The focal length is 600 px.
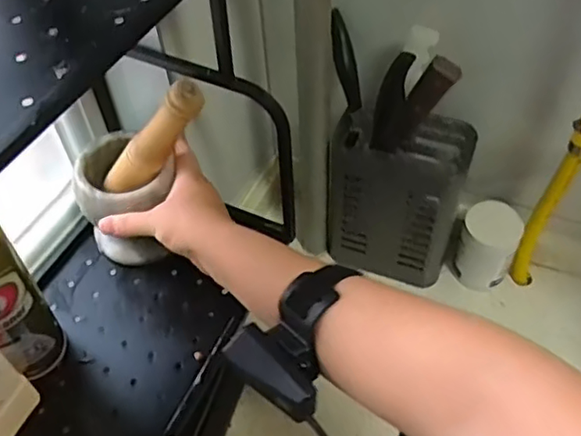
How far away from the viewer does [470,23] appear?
2.038 ft

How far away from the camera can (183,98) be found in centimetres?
50.8

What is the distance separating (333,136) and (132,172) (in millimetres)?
228

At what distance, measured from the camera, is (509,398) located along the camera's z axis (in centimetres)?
31.4

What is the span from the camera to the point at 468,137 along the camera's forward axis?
65.6 cm

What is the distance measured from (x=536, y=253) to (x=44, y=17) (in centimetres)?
64.2

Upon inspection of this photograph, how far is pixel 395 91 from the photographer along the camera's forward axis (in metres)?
0.584

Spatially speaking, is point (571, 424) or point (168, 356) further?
point (168, 356)

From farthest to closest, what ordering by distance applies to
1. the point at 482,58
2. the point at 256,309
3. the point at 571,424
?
the point at 482,58
the point at 256,309
the point at 571,424

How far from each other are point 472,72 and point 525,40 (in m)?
0.080

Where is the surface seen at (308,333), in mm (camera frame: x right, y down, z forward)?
(12, 77, 404)

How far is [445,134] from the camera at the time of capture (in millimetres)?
673

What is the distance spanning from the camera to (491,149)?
2.257 ft

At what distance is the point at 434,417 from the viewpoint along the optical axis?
33.9cm

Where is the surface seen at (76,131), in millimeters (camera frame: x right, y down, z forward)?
(-221, -89, 625)

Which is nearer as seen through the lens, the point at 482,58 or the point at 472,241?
the point at 482,58

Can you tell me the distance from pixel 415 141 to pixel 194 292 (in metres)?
0.287

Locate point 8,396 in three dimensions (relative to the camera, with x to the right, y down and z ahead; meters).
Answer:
(-0.230, 0.146, 0.496)

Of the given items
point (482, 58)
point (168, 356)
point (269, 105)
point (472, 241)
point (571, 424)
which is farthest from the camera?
point (472, 241)

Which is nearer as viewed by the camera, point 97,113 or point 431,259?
point 97,113

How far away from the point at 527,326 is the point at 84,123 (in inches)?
22.58

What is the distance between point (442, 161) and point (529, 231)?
0.158 meters

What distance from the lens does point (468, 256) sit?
0.754 metres
